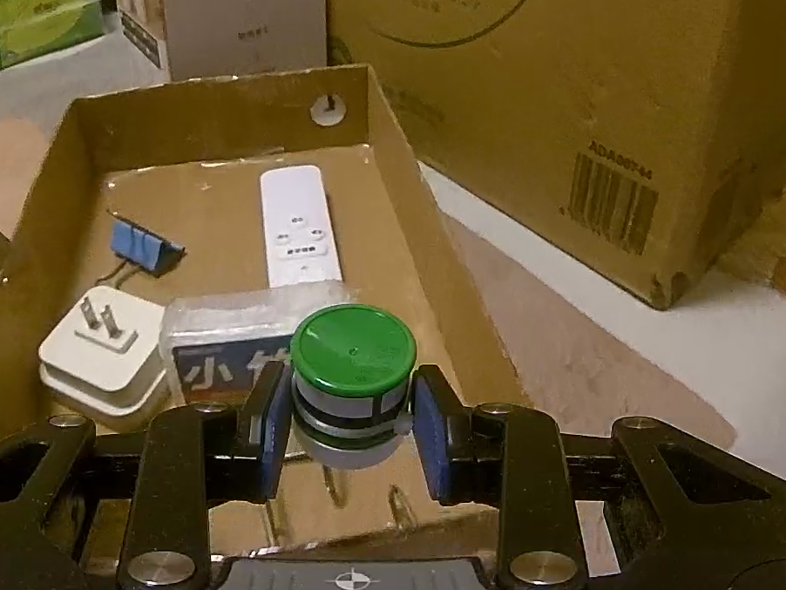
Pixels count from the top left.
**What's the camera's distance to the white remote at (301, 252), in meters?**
0.361 m

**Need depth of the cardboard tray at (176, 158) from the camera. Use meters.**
0.460 m

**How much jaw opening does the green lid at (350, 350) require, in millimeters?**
26 mm

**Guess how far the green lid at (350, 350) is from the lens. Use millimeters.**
136 mm

